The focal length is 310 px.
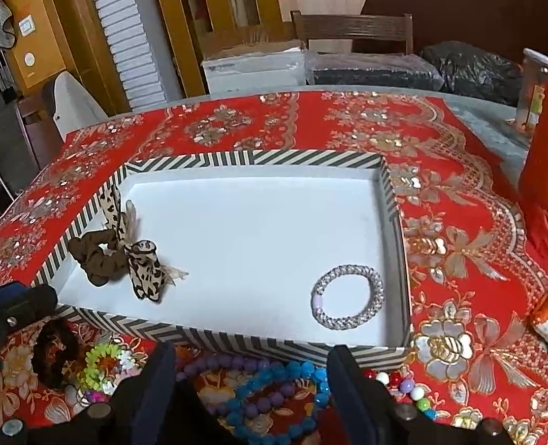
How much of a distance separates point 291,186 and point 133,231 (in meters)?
0.18

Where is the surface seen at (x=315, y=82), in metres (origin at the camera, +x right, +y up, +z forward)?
(0.103, 0.340, 0.693)

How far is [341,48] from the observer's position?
108.9 cm

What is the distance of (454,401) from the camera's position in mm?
158

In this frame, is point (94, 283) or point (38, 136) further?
point (38, 136)

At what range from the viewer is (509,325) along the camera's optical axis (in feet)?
0.63

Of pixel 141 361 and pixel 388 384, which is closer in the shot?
pixel 388 384

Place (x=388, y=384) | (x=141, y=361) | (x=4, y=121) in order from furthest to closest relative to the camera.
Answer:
(x=4, y=121) > (x=141, y=361) > (x=388, y=384)

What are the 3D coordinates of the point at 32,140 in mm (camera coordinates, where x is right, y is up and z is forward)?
(-1125, 445, 1119)

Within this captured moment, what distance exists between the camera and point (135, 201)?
0.37 m

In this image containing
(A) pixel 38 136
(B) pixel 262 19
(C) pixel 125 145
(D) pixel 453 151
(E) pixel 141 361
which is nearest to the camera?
(E) pixel 141 361

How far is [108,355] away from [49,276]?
12.6 cm

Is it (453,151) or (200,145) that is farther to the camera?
(200,145)

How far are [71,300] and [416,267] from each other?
0.33m

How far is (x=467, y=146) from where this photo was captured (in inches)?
15.79

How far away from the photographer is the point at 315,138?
44.4 centimetres

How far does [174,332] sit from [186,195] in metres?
0.21

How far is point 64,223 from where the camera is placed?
377mm

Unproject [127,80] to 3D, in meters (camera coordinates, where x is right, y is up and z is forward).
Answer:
(-0.606, 0.639, 1.139)

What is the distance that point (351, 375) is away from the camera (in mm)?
88

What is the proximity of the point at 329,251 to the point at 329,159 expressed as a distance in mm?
120

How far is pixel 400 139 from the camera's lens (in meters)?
0.43

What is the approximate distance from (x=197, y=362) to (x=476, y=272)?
0.815ft
